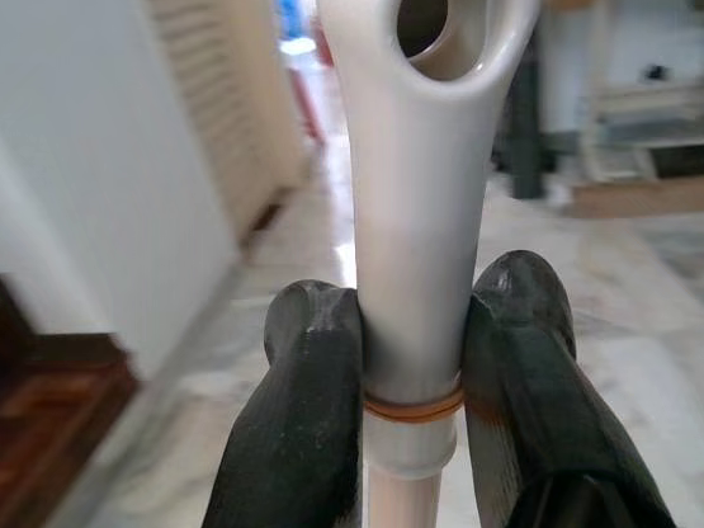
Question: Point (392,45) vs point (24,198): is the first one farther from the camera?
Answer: Nope

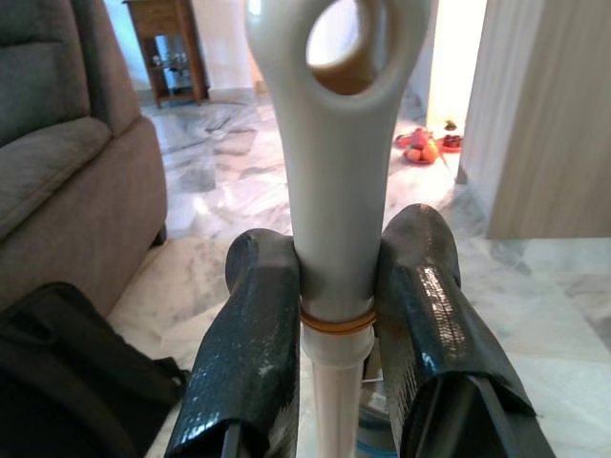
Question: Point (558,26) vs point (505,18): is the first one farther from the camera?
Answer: Nope

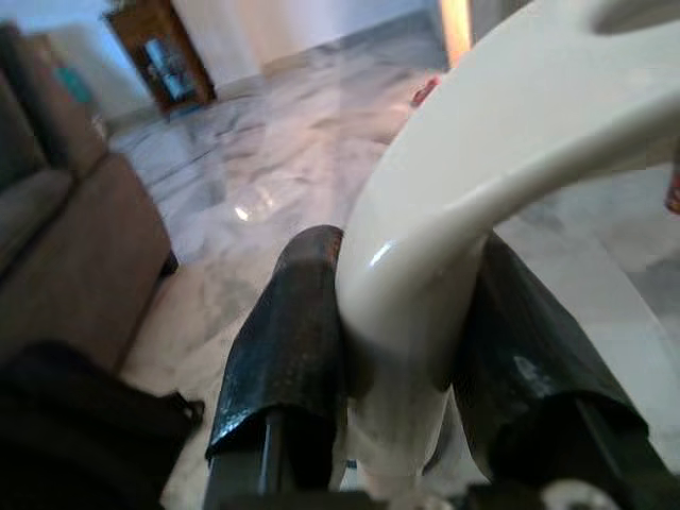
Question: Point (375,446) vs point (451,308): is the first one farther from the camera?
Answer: Yep

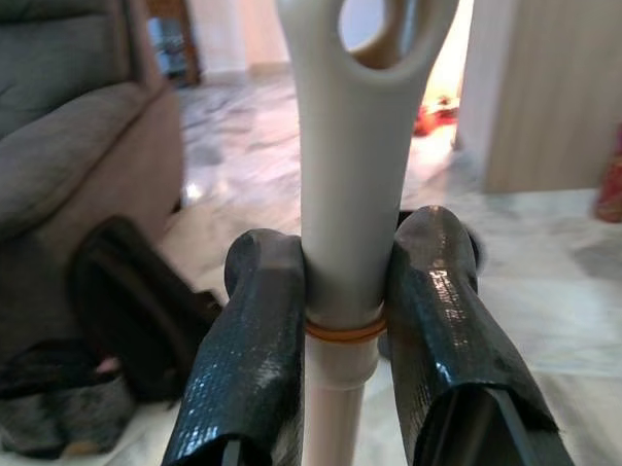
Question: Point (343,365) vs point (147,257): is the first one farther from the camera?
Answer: Nope

